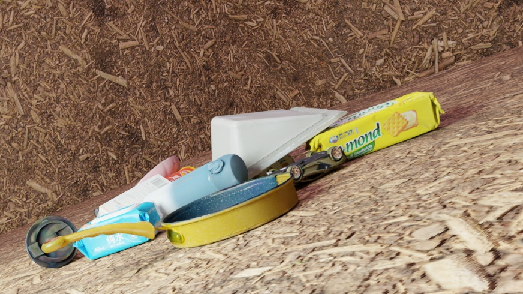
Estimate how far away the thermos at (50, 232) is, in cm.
101.1
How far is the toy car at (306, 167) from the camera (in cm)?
89.8
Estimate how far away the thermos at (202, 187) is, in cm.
95.1
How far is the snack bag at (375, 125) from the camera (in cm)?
100.3
